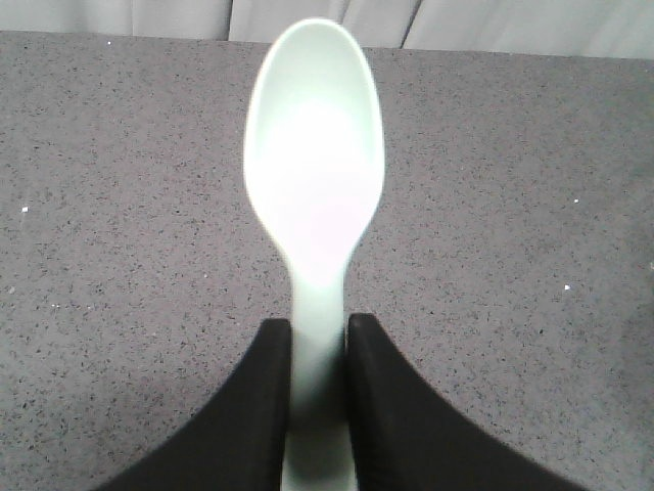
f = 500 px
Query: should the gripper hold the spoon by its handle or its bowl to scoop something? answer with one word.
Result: handle
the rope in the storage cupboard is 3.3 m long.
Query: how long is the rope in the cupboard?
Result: the rope is 3.3 m long.
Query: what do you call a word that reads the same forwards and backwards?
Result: it's called a palindrome.
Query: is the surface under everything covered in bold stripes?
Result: no, it's speckled
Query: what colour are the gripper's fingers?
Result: they're black.
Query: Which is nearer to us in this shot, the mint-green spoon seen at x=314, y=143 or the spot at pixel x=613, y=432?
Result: The mint-green spoon seen at x=314, y=143 sits closer.
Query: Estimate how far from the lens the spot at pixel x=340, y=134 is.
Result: Roughly 15.4 centimetres from the viewpoint.
